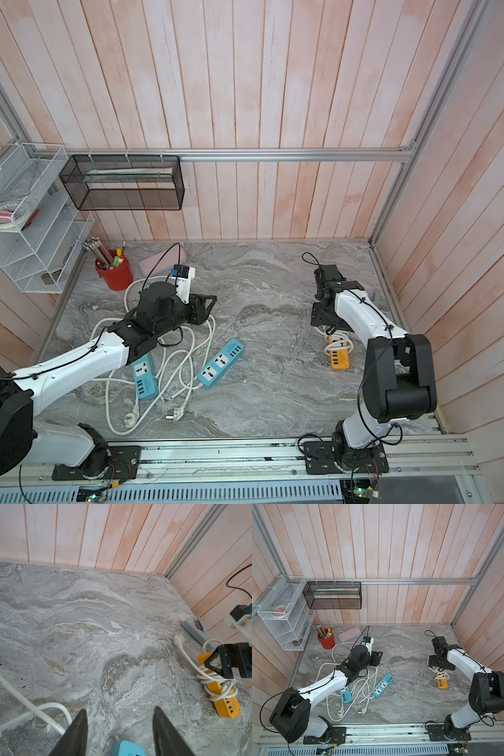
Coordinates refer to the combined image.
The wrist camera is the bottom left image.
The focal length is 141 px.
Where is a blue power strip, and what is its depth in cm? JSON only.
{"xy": [128, 748], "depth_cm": 22.3}
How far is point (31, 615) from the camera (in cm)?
30.3
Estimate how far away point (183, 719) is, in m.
0.32
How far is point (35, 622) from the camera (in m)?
0.30
